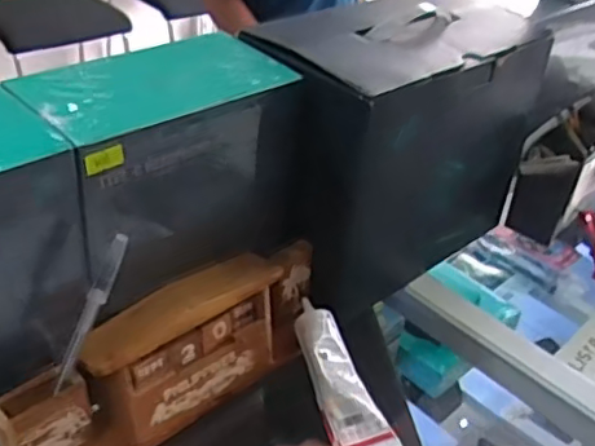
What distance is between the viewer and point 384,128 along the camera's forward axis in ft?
1.539

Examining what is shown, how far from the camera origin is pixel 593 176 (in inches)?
25.97

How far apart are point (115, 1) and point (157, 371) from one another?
2.530 metres

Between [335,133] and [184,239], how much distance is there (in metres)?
0.194

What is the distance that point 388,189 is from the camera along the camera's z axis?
0.516m

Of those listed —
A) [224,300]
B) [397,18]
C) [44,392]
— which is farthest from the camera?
[397,18]

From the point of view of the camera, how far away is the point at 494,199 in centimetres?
65.4

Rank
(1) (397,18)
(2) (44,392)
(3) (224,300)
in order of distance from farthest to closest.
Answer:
(1) (397,18) > (3) (224,300) > (2) (44,392)

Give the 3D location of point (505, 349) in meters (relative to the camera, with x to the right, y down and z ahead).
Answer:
(0.161, 0.098, 0.550)

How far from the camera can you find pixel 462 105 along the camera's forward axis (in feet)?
1.673

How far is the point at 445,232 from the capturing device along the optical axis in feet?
2.003

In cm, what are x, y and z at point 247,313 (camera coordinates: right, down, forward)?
(-3.3, 6.1, 49.5)

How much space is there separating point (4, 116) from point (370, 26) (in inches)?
10.19

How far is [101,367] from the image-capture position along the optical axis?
16.57 inches

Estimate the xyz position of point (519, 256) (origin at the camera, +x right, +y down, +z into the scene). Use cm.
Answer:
(31.9, 4.9, 101.6)

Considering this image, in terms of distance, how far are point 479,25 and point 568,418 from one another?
31.0 cm

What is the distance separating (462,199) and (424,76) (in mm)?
161

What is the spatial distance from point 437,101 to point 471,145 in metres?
0.074

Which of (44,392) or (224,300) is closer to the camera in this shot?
(44,392)

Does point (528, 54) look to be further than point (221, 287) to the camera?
Yes

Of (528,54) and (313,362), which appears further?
(528,54)

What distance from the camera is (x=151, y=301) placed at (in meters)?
0.463

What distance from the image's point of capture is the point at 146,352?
43.5 centimetres
